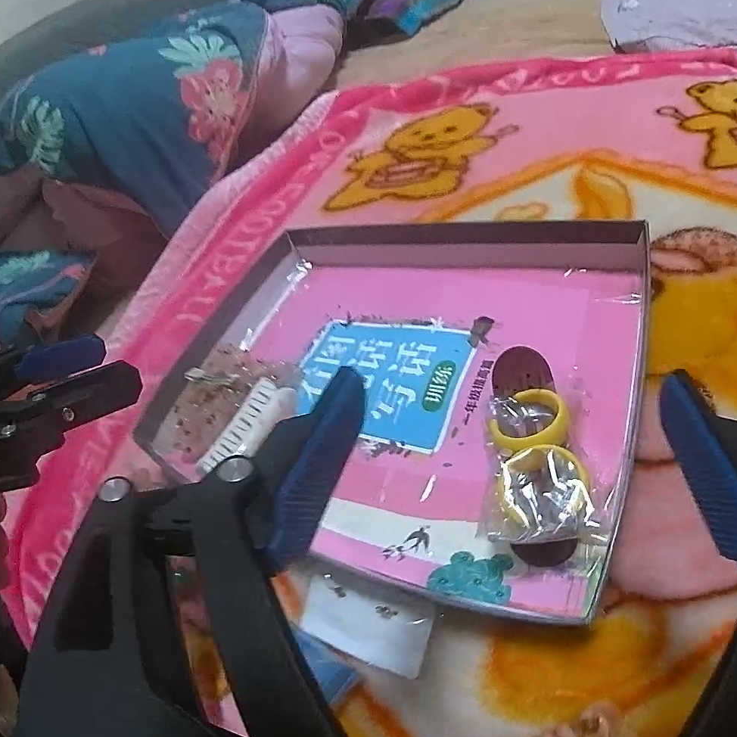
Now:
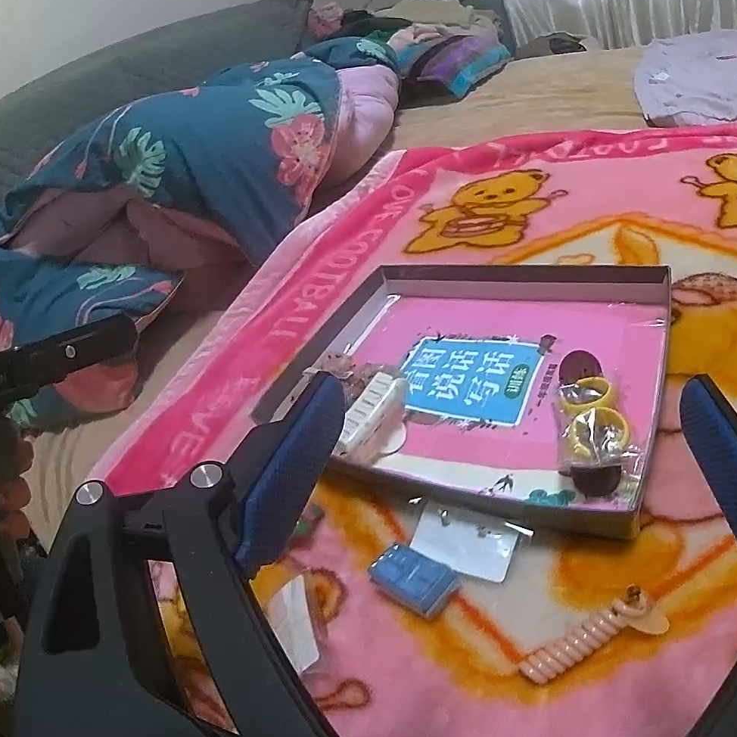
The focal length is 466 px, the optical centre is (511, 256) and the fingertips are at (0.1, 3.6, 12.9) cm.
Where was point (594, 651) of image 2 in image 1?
out of view
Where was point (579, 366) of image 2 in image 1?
[519, 371]
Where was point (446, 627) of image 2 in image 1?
[349, 726]
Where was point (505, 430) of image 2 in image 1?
[422, 458]
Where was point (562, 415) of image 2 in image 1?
[493, 449]
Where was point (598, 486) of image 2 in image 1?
[543, 556]
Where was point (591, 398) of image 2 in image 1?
[536, 424]
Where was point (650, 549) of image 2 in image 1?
[617, 642]
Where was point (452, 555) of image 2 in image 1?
[352, 638]
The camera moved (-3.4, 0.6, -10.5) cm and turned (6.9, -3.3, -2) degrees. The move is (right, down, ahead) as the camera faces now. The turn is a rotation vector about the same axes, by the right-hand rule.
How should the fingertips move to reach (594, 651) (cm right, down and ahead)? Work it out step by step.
Match in image 1: out of view, so can't triangulate
Depth: about 16.7 cm
Right of the camera: about 4.2 cm
Down from the camera: about 19.8 cm
Offset = (right, down, depth) - fingertips = (4.2, 19.8, 16.7) - (0.1, 3.6, 12.9) = (4.1, 16.2, 3.8) cm
Between the fingers? no
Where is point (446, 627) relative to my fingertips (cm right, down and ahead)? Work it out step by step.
Match in image 1: (349, 726)
Lens distortion: too large to triangulate
Depth: about 19.3 cm
Right of the camera: about -3.6 cm
Down from the camera: about 20.4 cm
Offset = (right, down, depth) - fingertips = (-3.6, 20.4, 19.3) - (0.1, 3.6, 12.9) = (-3.7, 16.8, 6.4) cm
Between the fingers? no
